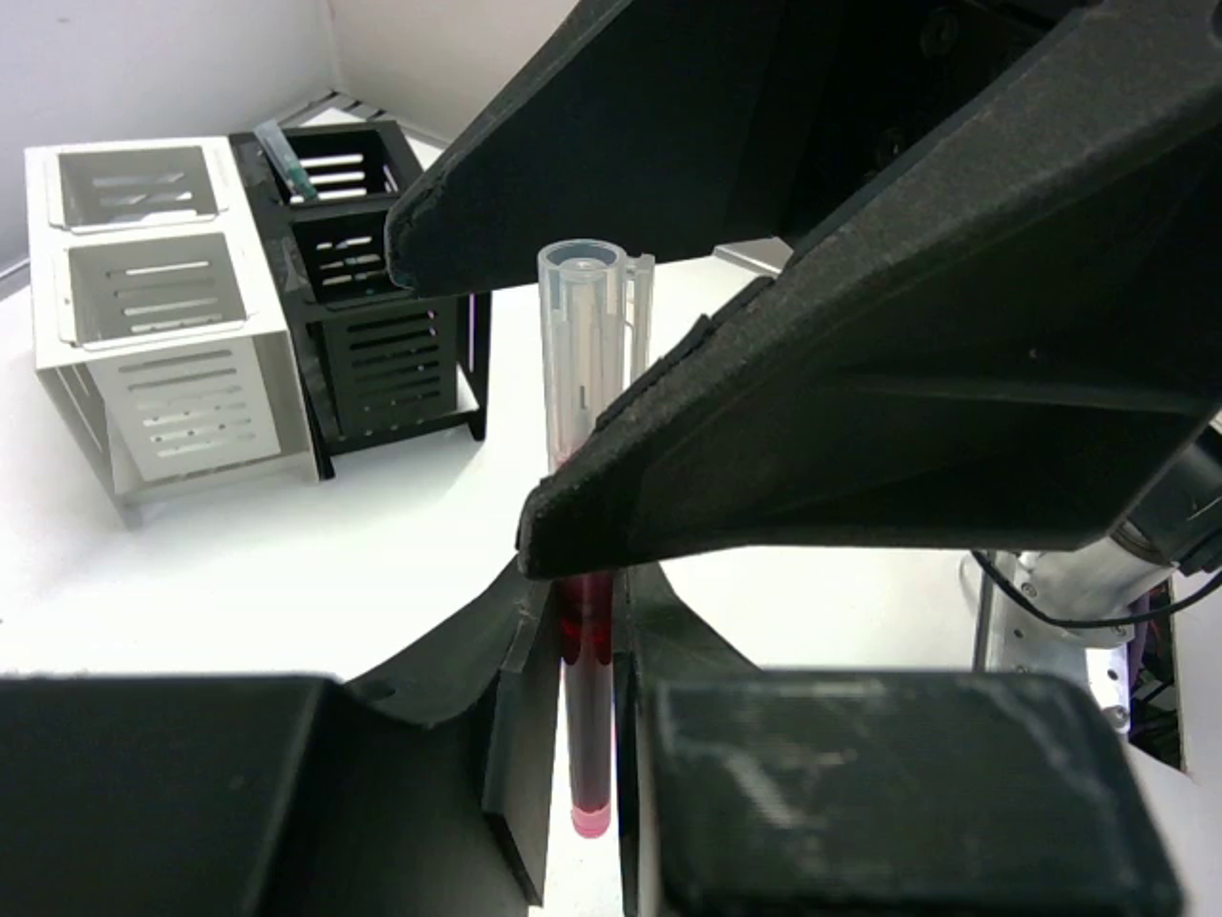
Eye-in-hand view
What's the physical length of the white box?
[A] 11.8 cm [B] 6.7 cm [C] 36.5 cm [D] 20.8 cm
D
Estimate the distance from the camera to the black container at (392, 363).
[A] 76.0 cm [B] 24.7 cm [C] 43.3 cm [D] 14.1 cm
C
Estimate the camera's range to the white box.
[A] 63.7 cm [B] 34.8 cm
B
